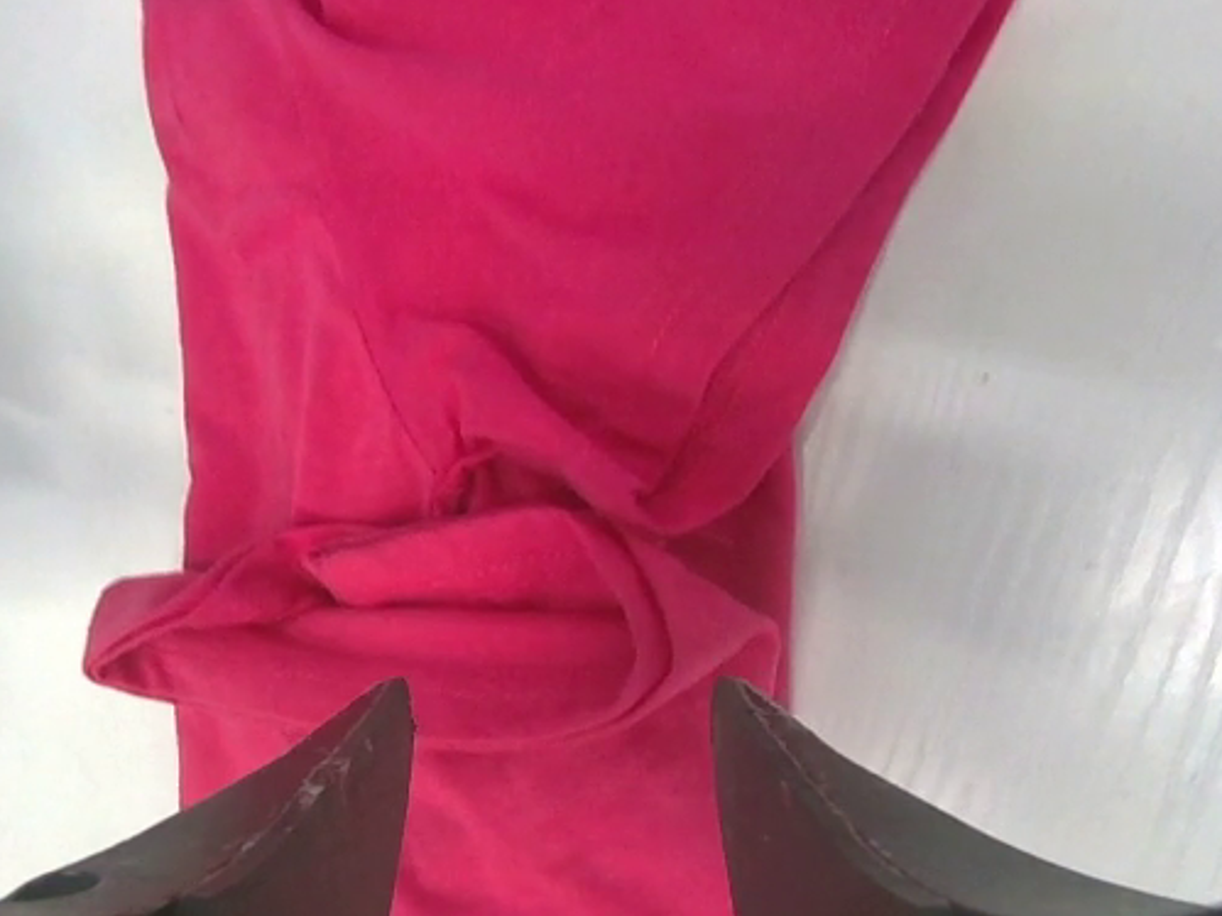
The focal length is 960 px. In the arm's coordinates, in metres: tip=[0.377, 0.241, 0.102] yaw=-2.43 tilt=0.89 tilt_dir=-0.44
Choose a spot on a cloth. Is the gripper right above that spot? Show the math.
Cloth: pixel (525, 253)
Where the gripper would land: (680, 654)
Offset right in the image ≈ -0.044 m
Offset up in the image ≈ 0.088 m
Image right, in the arm's axes = (cos(yaw), sin(yaw)) = (cos(-2.43), sin(-2.43)) = (-0.757, -0.653)
Image up, in the arm's axes = (-sin(yaw), cos(yaw)) = (0.653, -0.757)
Move = offset right · image right + offset up · image up = -0.044 · (-0.757, -0.653) + 0.088 · (0.653, -0.757) = (0.091, -0.038) m
Target = tip + move = (0.377, 0.241) + (0.091, -0.038) = (0.468, 0.203) m
Length of the move = √(0.091² + (-0.038)²) = 0.099 m
Lined up (within 0.02 m)? 0.099 ≥ 0.02, so no
